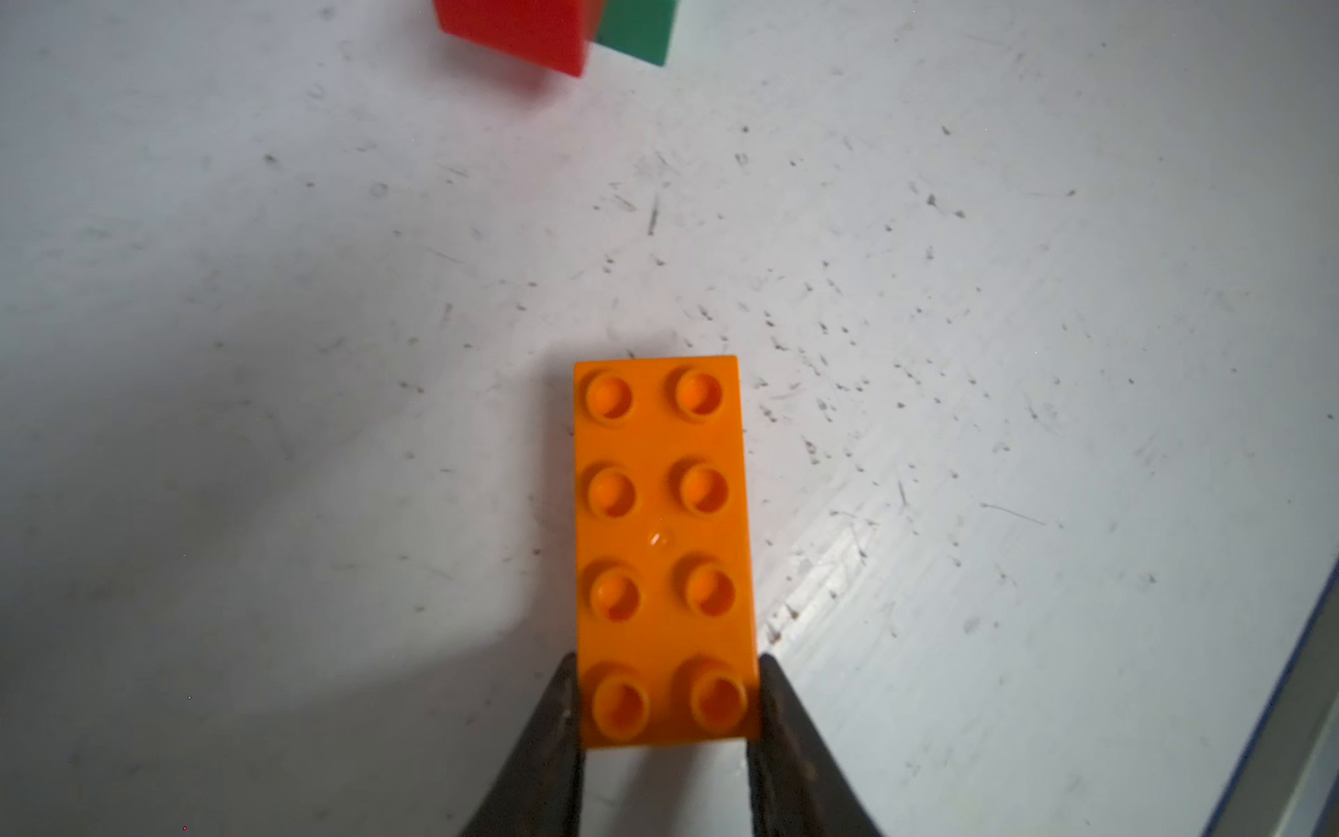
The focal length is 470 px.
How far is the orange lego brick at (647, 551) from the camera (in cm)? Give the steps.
Real size ≈ 3.1 cm
Edge pixels: (576, 555), (749, 547)
Size in pixels = √((749 - 576)² + (555 - 547)²) = 173 px
Distance = focal length · real size / size in pixels = 470 · 3.1 / 173 = 8.4 cm
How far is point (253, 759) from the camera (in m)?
0.091
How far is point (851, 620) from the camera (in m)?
0.116
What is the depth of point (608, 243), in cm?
12.2
